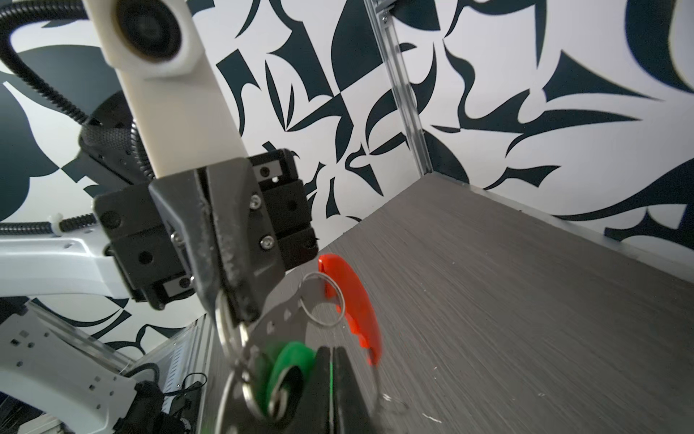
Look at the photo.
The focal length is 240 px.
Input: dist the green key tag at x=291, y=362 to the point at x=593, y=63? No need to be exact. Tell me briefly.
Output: I get 44 cm.
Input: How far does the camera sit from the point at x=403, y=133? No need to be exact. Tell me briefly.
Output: About 67 cm.
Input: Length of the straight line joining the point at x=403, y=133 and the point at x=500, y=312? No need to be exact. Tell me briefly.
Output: They're about 48 cm apart.
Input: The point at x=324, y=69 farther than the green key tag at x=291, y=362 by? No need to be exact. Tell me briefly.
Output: 47 cm behind.
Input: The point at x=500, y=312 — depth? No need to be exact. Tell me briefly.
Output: It's 35 cm away.
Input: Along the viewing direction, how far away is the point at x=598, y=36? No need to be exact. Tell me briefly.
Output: Roughly 27 cm from the viewpoint.
